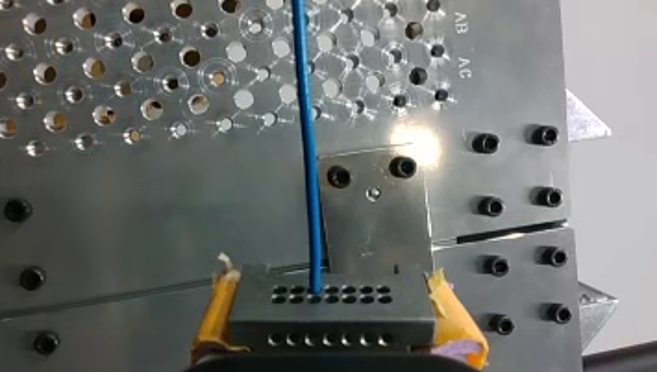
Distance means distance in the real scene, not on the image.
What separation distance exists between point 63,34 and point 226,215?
101 mm

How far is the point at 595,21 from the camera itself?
0.980ft

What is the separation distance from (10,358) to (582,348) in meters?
0.275

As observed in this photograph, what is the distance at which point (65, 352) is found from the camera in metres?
0.247

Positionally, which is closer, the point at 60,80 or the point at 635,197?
the point at 60,80

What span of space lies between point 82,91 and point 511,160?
197 mm

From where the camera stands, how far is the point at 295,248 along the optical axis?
25.8cm

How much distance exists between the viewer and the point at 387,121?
25.9 centimetres

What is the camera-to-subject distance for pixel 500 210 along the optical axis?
26.8 centimetres

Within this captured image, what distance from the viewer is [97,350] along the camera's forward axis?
0.249m

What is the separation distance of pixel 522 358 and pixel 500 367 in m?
0.012

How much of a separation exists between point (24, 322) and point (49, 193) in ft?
0.194

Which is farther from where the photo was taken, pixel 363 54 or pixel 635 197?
pixel 635 197

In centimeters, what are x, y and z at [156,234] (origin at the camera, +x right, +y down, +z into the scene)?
(-7.7, 2.2, 24.8)

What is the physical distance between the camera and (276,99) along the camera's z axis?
250mm

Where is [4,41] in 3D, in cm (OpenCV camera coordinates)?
(-13.3, -5.9, 23.1)

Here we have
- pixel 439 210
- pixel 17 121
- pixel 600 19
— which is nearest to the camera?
pixel 17 121

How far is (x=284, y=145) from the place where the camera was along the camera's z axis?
0.253 meters

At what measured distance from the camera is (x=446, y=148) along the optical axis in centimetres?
26.5

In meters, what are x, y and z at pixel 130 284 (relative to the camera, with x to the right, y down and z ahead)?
(-0.089, 0.044, 0.248)

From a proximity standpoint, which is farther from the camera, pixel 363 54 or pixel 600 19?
pixel 600 19

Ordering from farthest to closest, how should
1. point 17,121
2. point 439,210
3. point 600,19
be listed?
point 600,19, point 439,210, point 17,121

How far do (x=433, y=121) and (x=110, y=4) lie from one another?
149mm
